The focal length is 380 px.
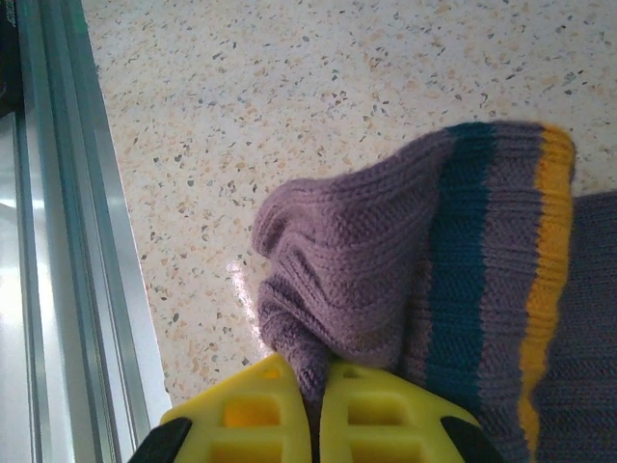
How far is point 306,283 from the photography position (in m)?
0.082

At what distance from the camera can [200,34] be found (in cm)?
19.9

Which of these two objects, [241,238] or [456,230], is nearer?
[456,230]

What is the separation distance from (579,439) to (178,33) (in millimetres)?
241

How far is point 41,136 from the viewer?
218 millimetres

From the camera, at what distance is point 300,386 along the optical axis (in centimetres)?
7.4

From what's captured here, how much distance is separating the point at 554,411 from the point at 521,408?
2.8cm

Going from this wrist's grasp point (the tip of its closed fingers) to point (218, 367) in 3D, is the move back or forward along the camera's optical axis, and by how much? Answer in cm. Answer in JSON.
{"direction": "forward", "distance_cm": 4.1}

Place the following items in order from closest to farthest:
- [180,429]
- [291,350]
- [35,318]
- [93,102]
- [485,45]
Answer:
[180,429], [291,350], [485,45], [35,318], [93,102]

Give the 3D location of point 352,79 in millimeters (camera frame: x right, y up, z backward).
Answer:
(18, 65, -157)

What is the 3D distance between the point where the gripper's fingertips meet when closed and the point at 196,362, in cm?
6.3

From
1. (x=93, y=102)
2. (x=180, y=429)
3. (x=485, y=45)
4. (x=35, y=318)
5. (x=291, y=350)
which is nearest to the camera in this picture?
(x=180, y=429)

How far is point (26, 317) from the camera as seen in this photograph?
17.4 cm

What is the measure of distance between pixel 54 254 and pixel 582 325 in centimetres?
21.6

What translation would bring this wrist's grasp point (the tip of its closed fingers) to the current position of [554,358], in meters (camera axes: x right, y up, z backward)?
(0.062, 0.003, -0.004)

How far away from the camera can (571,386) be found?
0.094 m

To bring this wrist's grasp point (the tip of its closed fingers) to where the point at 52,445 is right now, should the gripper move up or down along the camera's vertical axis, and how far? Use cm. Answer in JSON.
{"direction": "down", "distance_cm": 4.7}

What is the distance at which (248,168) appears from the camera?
15.9cm

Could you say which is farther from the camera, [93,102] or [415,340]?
[93,102]

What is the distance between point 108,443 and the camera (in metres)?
0.152

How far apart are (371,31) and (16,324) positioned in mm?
209

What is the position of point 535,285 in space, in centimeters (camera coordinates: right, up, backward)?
(4.5, -1.0, -7.5)

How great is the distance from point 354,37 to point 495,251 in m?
0.128

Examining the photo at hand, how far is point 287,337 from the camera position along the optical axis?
0.271 ft

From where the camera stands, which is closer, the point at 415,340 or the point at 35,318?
the point at 415,340

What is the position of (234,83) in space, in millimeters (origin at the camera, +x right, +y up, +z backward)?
(-36, 72, -178)

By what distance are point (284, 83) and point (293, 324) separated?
0.400 ft
